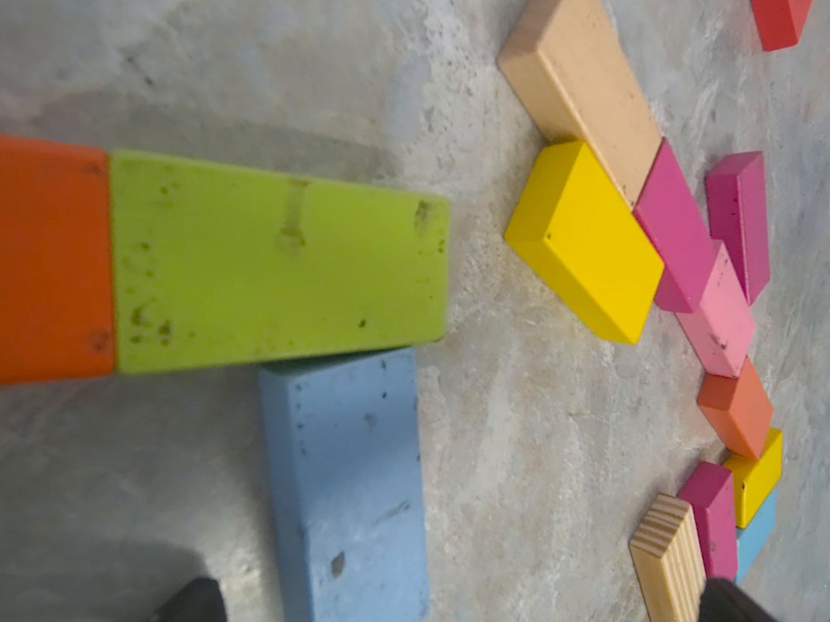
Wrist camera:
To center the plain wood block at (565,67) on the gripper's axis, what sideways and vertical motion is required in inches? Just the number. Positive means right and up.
1.0, 3.3
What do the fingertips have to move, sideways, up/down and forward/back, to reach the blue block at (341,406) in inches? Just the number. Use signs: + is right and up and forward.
-0.9, 1.3, 0.5
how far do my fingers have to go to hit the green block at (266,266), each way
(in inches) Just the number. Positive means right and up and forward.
-1.2, 2.3, 0.5
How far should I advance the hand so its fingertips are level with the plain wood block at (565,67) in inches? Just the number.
2.9
